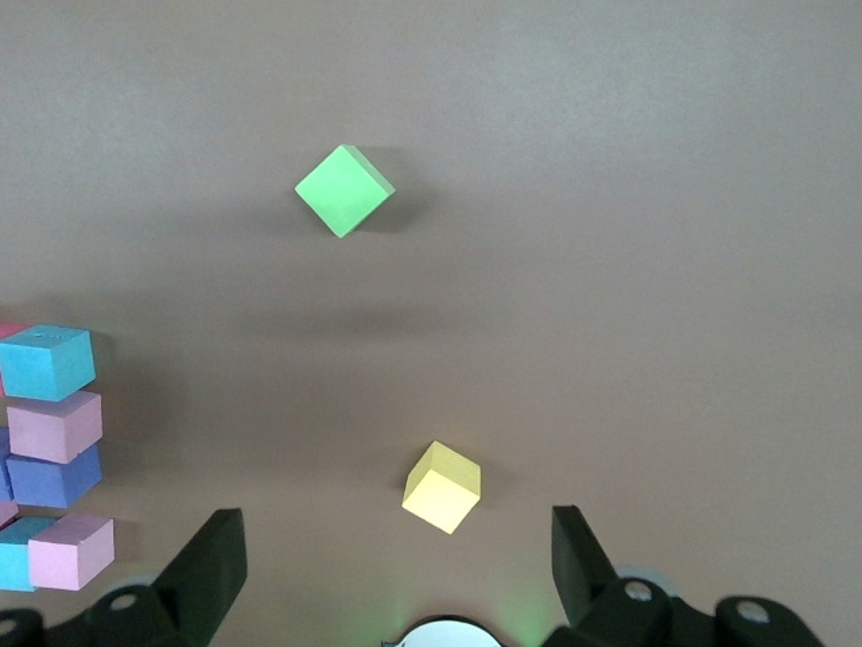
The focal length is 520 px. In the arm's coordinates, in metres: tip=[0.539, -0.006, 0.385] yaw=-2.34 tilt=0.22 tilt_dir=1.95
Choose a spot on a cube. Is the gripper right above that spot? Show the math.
Cube: pixel (445, 484)
Going straight down, the gripper lands at: (454, 264)
Error right in the image: about -0.009 m
Error up in the image: about -0.227 m
Image right, in the arm's axes = (cos(yaw), sin(yaw)) = (cos(-2.34), sin(-2.34)) = (-0.696, -0.718)
Image up, in the arm's axes = (-sin(yaw), cos(yaw)) = (0.718, -0.696)
Move = error right * image right + error up * image up = -0.009 * (-0.696, -0.718) + (-0.227) * (0.718, -0.696) = (-0.157, 0.164) m
Target = tip + move = (0.539, -0.006) + (-0.157, 0.164) = (0.382, 0.158) m
Distance to move = sqrt((-0.157)^2 + 0.164^2) = 0.227 m
Lined up (within 0.02 m)? 0.227 >= 0.02, so no
